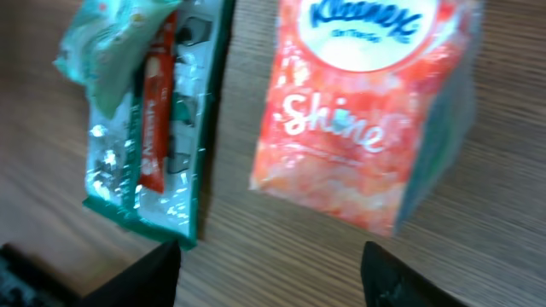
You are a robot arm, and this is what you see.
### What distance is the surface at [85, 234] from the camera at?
13.2 in

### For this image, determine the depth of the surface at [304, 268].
8.9 in

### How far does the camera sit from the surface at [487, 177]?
6.5 in

